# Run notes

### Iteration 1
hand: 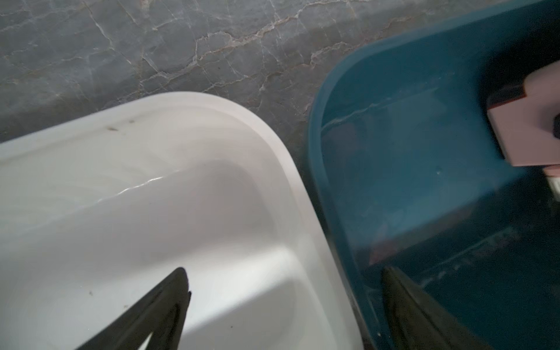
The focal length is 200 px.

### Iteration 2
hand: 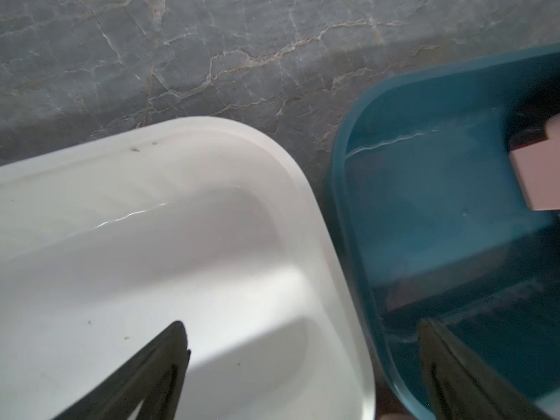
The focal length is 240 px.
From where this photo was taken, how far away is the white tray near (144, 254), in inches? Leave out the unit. 6
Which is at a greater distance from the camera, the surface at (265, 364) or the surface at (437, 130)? surface at (437, 130)
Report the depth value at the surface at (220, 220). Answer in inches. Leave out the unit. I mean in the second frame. 6
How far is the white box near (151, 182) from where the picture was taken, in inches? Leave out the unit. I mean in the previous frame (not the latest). 5
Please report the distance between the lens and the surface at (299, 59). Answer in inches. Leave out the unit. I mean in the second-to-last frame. 6
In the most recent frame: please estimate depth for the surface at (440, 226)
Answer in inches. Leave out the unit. 7
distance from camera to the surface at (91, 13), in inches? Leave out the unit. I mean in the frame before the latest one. 6
